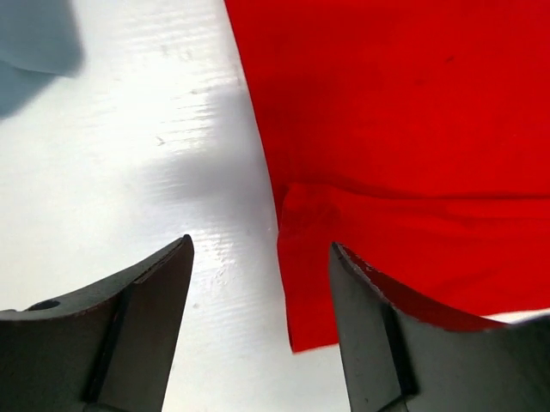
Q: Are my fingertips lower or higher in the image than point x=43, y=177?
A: lower
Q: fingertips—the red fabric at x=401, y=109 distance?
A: 13.9 cm
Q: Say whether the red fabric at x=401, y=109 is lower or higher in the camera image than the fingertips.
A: higher
